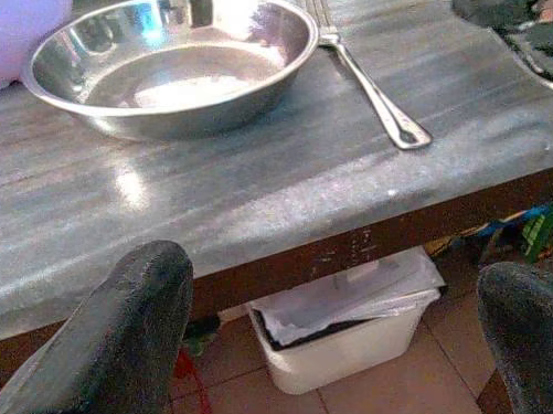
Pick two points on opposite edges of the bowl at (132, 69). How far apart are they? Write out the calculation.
Real span ≈ 14.2 cm
Opposite edges: (22, 81), (311, 52)
Span in the image = √((311 - 22)² + (81 - 52)²) = 290 px
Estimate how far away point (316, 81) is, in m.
0.25
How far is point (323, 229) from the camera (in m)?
0.18
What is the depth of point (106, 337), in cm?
6.5
